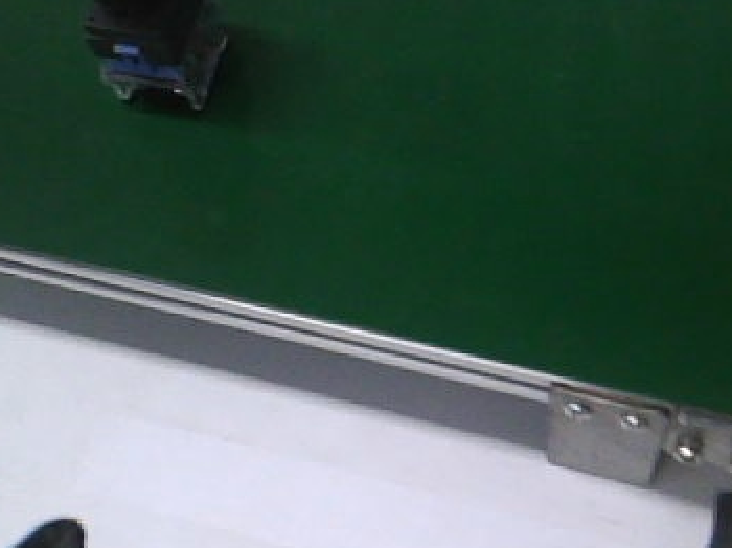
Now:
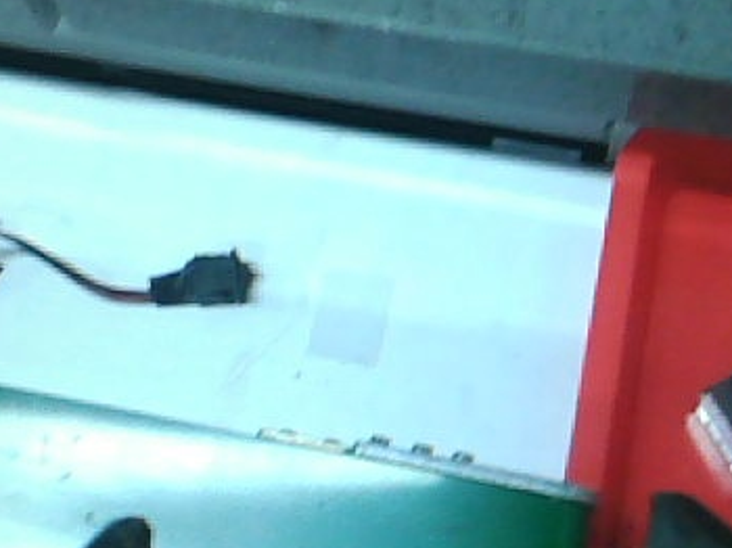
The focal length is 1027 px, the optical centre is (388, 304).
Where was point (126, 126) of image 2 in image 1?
out of view
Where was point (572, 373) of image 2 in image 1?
out of view
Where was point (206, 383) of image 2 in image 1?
hidden
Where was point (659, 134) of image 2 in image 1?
out of view
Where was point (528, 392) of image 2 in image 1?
out of view
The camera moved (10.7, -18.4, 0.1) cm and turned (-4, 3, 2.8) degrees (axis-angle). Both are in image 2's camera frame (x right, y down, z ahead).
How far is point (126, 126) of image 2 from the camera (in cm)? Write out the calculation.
Same point in image 1: out of view, so can't triangulate
Depth by eye ≈ 47.0 cm
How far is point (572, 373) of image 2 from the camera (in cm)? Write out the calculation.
Same point in image 1: out of view, so can't triangulate
Depth by eye ≈ 41.0 cm
